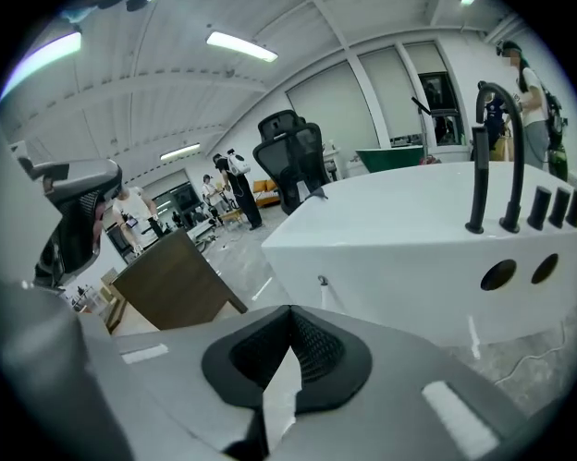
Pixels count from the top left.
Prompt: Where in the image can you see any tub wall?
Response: (412, 249)

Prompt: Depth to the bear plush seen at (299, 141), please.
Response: I can't answer that: there isn't a bear plush in the photo.

